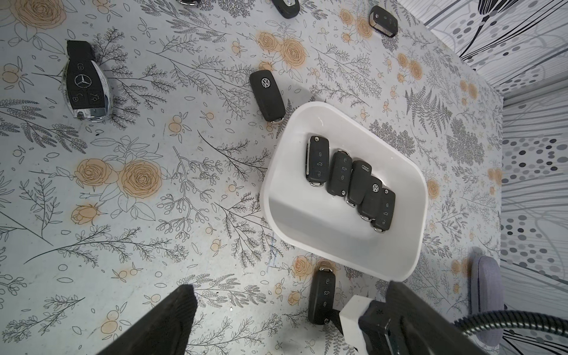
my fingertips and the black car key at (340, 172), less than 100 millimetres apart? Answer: No.
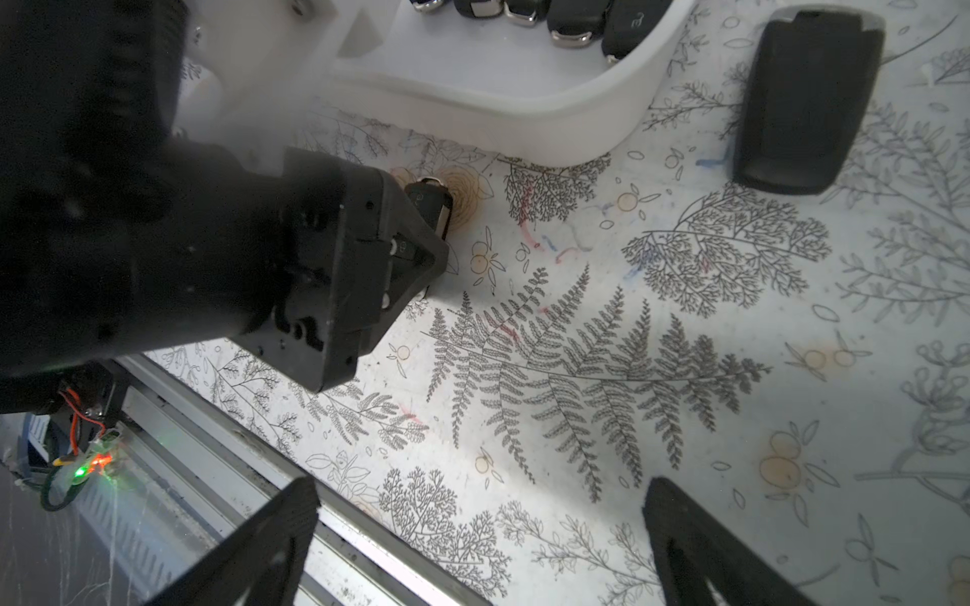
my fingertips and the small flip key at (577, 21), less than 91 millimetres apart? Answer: No.
